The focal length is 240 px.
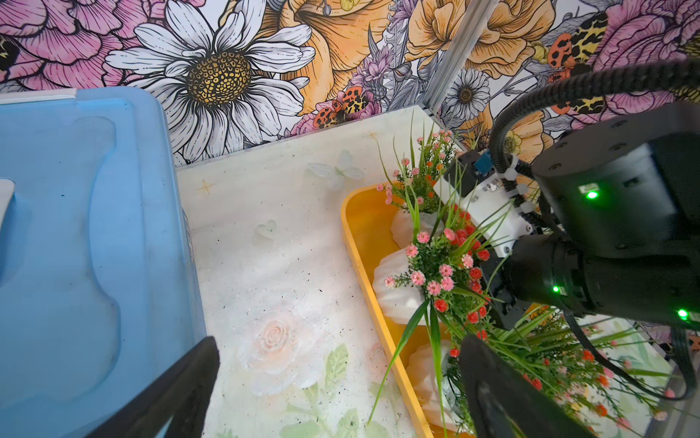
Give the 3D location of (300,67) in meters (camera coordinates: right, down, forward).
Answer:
(-0.079, -0.252, 0.459)

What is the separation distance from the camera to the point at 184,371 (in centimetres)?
7.4

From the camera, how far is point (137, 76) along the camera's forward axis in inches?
13.48

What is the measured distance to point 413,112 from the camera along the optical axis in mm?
672

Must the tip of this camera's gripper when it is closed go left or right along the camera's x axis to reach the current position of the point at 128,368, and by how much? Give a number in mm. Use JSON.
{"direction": "left", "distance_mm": 138}

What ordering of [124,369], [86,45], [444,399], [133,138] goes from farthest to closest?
[86,45]
[444,399]
[133,138]
[124,369]

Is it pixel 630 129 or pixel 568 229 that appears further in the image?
pixel 568 229

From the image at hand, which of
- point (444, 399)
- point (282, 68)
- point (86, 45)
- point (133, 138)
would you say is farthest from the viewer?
point (282, 68)

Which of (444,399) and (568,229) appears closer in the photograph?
(568,229)

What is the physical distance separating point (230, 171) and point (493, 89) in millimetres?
636

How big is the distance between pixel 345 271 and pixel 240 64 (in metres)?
0.36

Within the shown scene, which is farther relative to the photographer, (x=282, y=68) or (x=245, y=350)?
(x=282, y=68)

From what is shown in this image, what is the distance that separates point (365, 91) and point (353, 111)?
0.168ft

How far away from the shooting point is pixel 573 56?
0.47 metres

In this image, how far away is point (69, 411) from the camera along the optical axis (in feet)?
0.47

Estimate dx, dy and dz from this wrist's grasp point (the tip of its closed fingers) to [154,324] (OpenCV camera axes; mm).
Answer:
(-131, 23, 75)

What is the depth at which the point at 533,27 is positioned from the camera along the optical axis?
1.650 ft

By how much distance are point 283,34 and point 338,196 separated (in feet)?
0.89

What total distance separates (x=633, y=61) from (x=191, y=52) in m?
0.71

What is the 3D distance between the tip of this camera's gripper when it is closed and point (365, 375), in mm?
290

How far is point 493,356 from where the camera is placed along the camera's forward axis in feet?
0.27

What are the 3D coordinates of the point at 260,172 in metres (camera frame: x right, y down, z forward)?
(-0.161, -0.072, 0.481)

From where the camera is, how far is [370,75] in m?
0.56

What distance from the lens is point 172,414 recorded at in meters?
0.07

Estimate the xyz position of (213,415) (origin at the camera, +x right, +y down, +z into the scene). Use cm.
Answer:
(-15.0, 22.2, 28.5)

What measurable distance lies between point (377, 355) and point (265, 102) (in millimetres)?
455

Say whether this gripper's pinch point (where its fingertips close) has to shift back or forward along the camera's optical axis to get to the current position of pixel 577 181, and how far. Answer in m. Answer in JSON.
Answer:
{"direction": "forward", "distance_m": 0.044}
